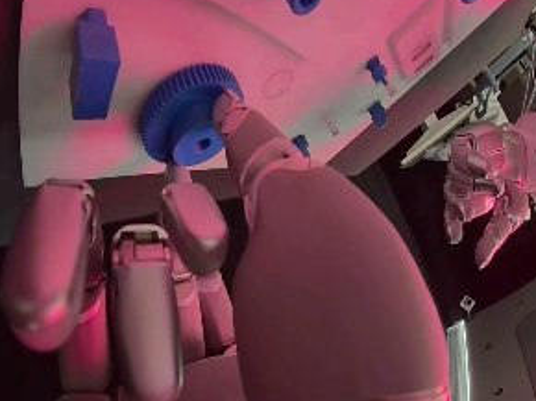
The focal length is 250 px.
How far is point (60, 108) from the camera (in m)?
0.09
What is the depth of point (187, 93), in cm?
10.7
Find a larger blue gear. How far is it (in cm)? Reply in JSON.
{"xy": [176, 117], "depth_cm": 11.4}
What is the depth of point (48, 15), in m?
0.06
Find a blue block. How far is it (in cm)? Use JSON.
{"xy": [95, 60], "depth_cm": 5.7}
